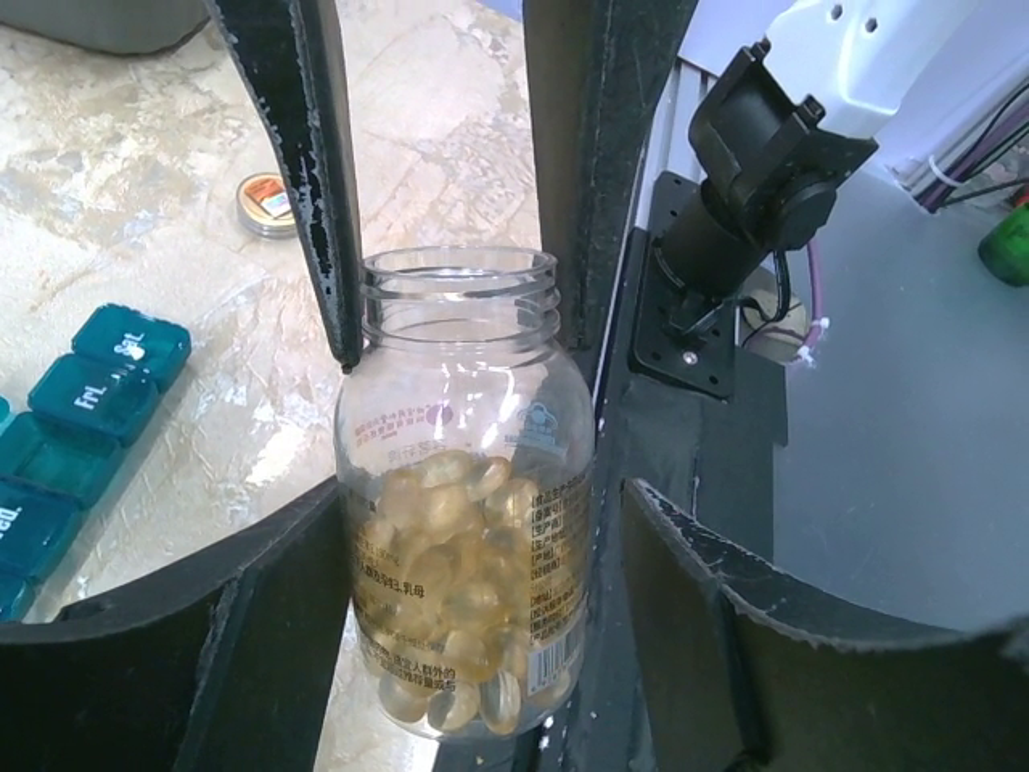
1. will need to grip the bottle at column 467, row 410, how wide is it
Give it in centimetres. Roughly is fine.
~5 centimetres
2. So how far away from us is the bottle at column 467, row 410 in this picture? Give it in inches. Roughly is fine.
~4 inches
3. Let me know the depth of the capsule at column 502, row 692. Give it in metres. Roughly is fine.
~0.13 metres
